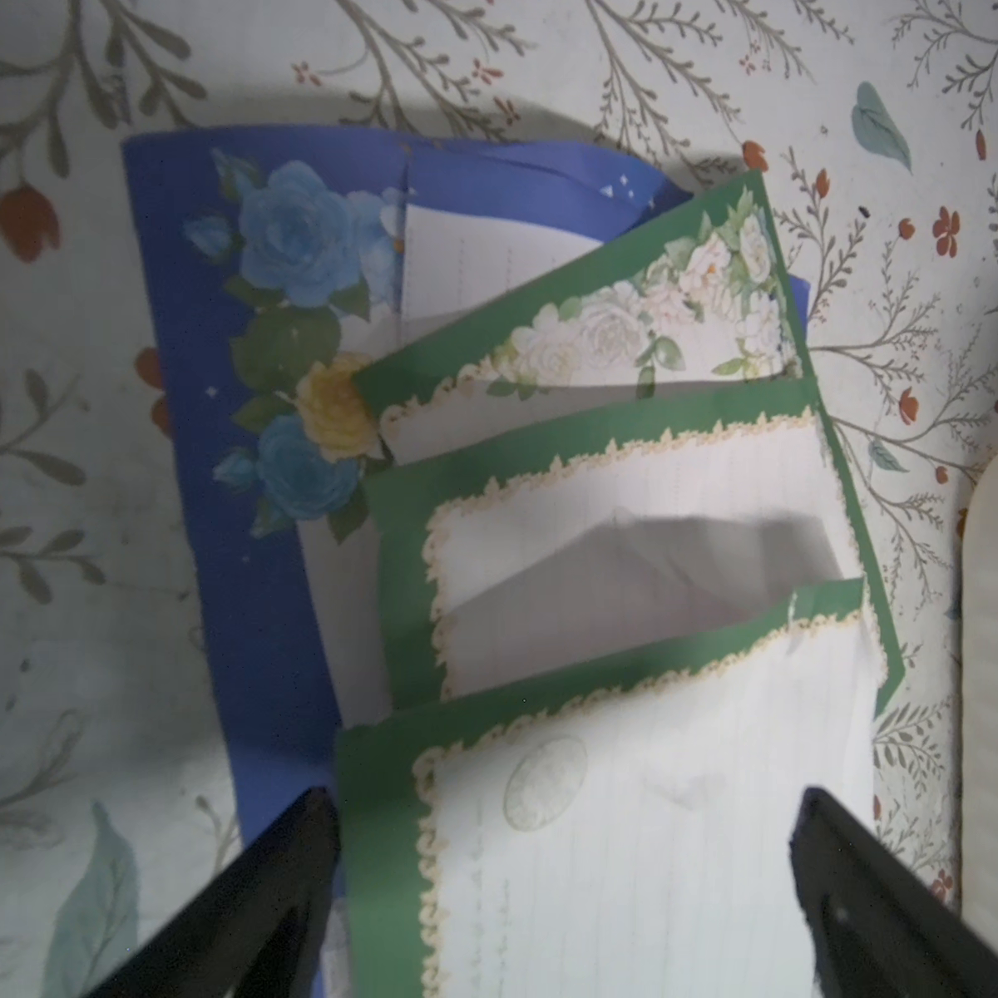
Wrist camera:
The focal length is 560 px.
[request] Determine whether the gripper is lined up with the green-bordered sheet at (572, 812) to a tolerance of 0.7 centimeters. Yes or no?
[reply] No
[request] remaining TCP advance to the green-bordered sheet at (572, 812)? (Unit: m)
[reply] Roughly 0.013 meters.
